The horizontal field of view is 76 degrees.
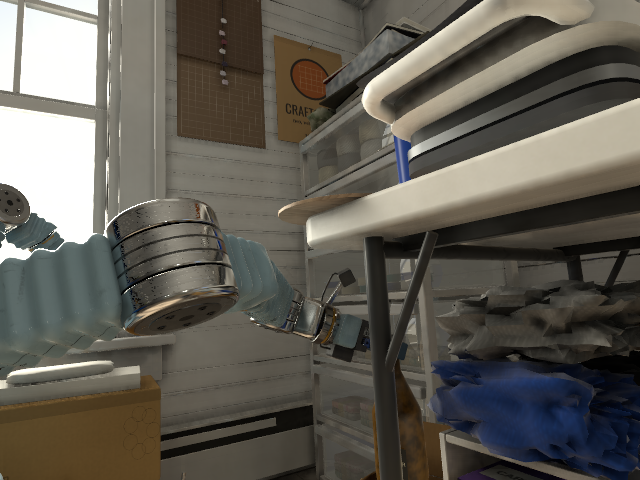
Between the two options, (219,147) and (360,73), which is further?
(219,147)

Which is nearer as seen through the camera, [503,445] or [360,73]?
[503,445]

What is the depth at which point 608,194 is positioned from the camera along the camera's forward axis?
0.377 meters

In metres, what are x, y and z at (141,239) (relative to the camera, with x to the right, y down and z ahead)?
(-0.138, 0.000, 0.318)

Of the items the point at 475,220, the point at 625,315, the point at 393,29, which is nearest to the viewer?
the point at 625,315

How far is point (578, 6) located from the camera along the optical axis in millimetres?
394

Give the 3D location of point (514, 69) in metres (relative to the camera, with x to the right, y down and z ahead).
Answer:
(0.220, -0.193, 0.464)

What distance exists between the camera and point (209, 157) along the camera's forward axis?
4.918 feet

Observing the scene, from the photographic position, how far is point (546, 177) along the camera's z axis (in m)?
0.341

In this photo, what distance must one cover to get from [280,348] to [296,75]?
3.669 feet

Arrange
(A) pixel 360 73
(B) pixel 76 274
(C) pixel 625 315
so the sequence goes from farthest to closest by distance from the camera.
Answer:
(A) pixel 360 73 > (C) pixel 625 315 > (B) pixel 76 274

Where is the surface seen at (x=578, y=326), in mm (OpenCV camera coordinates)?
(256, 86, 407)

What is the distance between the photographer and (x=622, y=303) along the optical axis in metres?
0.385

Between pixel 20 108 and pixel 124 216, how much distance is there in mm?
1241

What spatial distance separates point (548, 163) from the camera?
33.9 cm

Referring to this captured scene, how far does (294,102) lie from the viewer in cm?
170.9

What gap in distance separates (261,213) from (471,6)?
47.37 inches

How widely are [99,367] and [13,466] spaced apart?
9.34 inches

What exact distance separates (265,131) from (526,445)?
143.8cm

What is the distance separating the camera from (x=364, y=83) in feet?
1.903

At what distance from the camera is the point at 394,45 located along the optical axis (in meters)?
1.164

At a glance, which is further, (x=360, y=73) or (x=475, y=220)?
(x=360, y=73)

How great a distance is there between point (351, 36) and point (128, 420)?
1.799 metres
